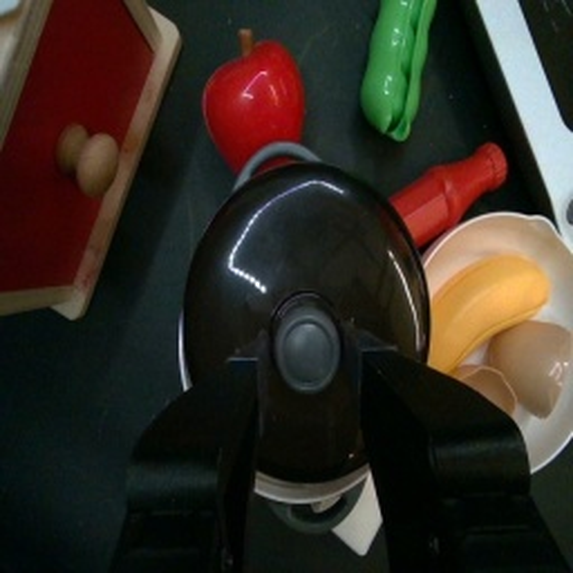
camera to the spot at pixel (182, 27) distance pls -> 21.0 centimetres
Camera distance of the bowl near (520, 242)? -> 20.2 centimetres
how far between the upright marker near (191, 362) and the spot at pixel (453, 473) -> Upright marker not visible
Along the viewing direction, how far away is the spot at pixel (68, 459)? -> 22.3 centimetres
